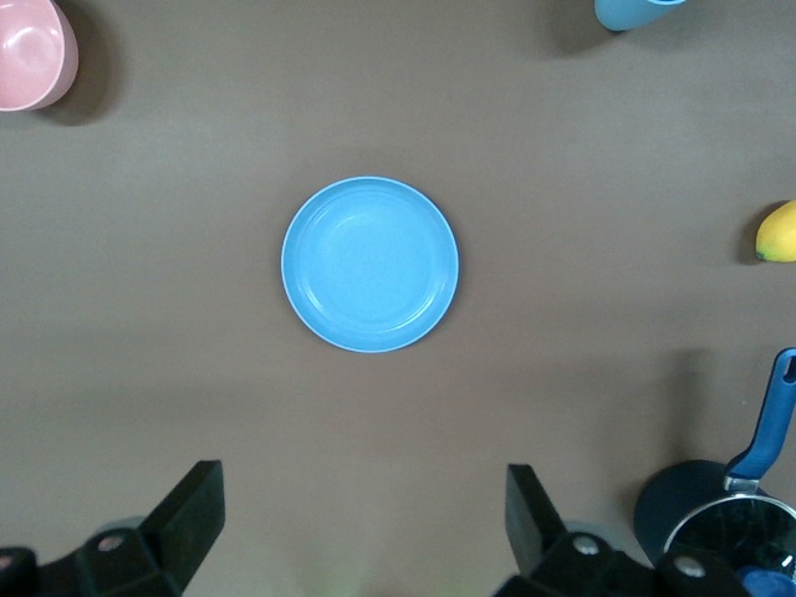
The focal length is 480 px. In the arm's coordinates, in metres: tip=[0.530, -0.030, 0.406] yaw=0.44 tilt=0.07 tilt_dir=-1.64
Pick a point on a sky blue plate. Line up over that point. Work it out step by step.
Sky blue plate: at (370, 265)
Going straight down, the gripper lands at: (400, 290)
Offset right in the image ~ -0.035 m
Offset up in the image ~ 0.030 m
Image right, in the arm's axes = (cos(yaw), sin(yaw)) = (cos(0.44), sin(0.44)) = (0.905, 0.426)
Image up, in the arm's axes = (-sin(yaw), cos(yaw)) = (-0.426, 0.905)
Move = offset right * image right + offset up * image up = -0.035 * (0.905, 0.426) + 0.030 * (-0.426, 0.905) = (-0.044, 0.012) m
New position = tip + move = (0.530, -0.030) + (-0.044, 0.012) = (0.486, -0.018) m
Distance to move = sqrt((-0.044)**2 + 0.012**2) = 0.046 m
Lined up before moving (within 0.02 m)? 0.046 >= 0.02, so no
